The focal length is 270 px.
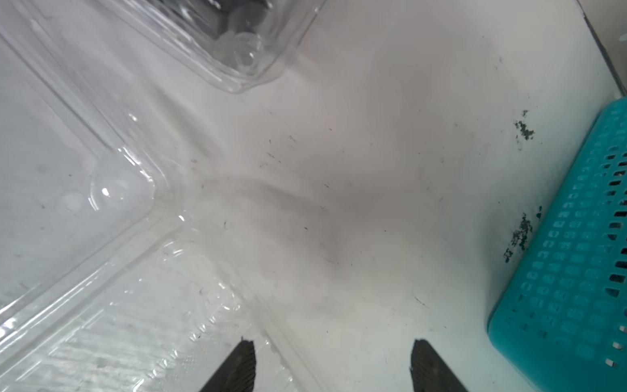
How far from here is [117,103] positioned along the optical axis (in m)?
0.128

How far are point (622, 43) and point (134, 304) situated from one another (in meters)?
0.521

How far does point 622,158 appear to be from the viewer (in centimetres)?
21.8

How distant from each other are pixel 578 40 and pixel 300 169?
321 mm

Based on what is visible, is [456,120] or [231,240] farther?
[456,120]

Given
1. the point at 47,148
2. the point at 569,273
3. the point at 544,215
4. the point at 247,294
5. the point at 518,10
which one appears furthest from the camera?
the point at 544,215

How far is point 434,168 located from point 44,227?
220 millimetres

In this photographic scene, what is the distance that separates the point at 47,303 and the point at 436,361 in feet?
0.515

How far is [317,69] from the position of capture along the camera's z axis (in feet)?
0.528

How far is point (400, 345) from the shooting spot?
19.7 centimetres

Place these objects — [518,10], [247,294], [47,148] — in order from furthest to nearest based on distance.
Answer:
[518,10]
[247,294]
[47,148]

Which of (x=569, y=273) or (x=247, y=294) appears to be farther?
(x=569, y=273)

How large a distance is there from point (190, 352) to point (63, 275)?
6.5 centimetres

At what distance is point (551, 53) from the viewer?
24.2 centimetres

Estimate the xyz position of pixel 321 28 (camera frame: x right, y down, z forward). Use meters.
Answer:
(0.005, -0.091, 0.160)

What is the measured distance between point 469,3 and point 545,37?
0.103 meters

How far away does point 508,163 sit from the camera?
0.754 feet

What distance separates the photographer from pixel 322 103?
163mm

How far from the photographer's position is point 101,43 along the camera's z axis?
0.125m

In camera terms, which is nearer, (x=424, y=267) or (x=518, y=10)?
(x=424, y=267)

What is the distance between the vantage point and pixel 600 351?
0.497 ft

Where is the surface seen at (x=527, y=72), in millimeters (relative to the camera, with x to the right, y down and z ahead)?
(192, -103, 231)

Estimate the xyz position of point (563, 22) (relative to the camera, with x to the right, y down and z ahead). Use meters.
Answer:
(0.242, -0.157, 0.247)
